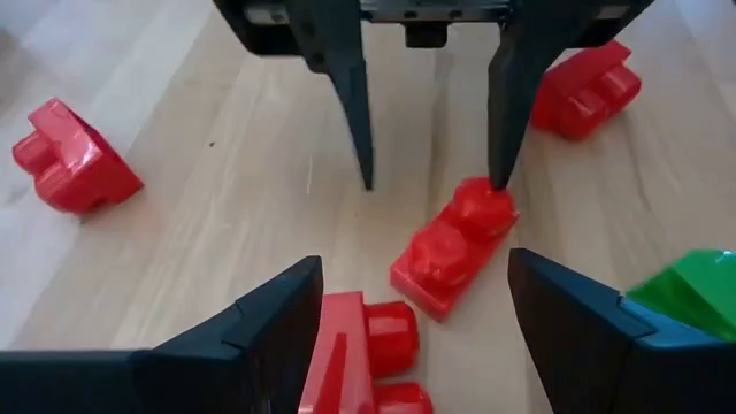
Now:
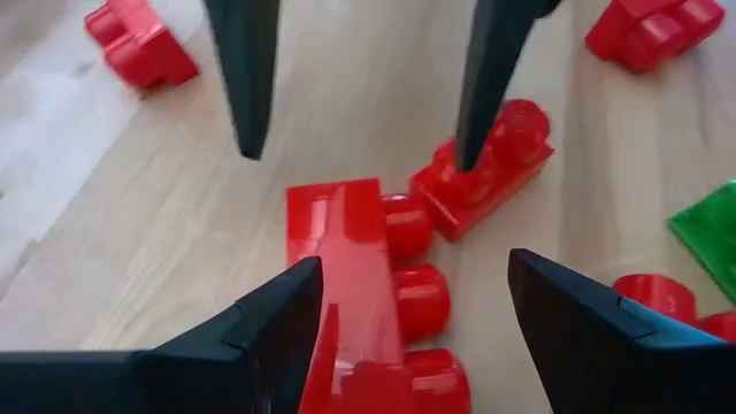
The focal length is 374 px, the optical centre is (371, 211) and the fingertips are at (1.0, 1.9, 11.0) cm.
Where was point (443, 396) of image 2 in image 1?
out of view
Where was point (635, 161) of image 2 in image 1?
[586, 232]
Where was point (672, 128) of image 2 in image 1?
[614, 192]
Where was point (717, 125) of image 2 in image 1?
[653, 185]
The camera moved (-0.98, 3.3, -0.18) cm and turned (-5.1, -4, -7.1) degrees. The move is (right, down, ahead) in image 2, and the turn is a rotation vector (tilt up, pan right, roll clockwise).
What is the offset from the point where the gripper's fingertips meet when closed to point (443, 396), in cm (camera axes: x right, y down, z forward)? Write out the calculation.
Match in image 1: out of view, so can't triangulate
Depth by eye ~ 11.9 cm
Right of the camera = (x - centre x) * depth / focal length = (443 - 371) * 11.9 / 374 = 2.3 cm
Down from the camera = (y - centre y) * depth / focal length = (396 - 211) * 11.9 / 374 = 5.9 cm
From the fingertips = (right, down, depth) - fingertips = (2.3, 5.9, 11.9) - (1.0, 1.9, 11.0) = (1.3, 4.0, 0.9) cm
If I closed now, would that point be between the fingertips? no
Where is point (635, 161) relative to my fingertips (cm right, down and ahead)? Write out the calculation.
Match in image 1: (586, 232)
Lens distortion: small
Without the rotation = (586, 232) rotated by (5.1, 4, 7.1) degrees = (619, 228)
Shift in y = 228 - 161 = 67 px
Pixels from centre = 228 - 211 = 17 px
Depth = (focal length * move down - pixels from centre * move ahead) / shift = (374 * 3.3 - 17 * (-0.18)) / 67 = (1234.2 - (-3.06)) / 67 = 1237.26 / 67 = 18.5 cm
Right of the camera ~ 13.3 cm
Down from the camera ~ -2.5 cm
From the fingertips = (right, down, depth) - fingertips = (13.3, -2.5, 18.5) - (1.0, 1.9, 11.0) = (12.3, -4.4, 7.5) cm
If I closed now, would that point be between the fingertips? no
